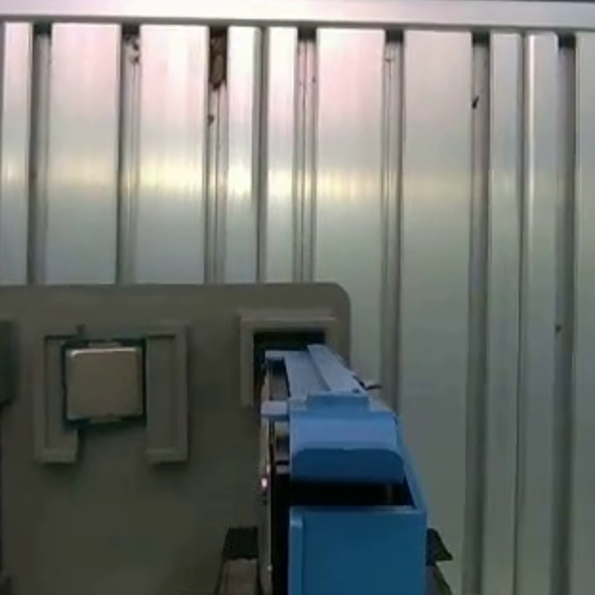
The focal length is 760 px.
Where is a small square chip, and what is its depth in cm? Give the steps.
Pixel: (105, 378)
Endpoints: (102, 344), (102, 422)
Span in the image = 422 − 344 = 78 px
True span ≈ 3.4 cm
Distance from the camera = focal length × true span ÷ span in the image = 760 × 3.4 ÷ 78 = 33.1 cm
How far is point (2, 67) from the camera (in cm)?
34.2
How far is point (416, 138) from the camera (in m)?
0.345
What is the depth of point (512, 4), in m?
0.346
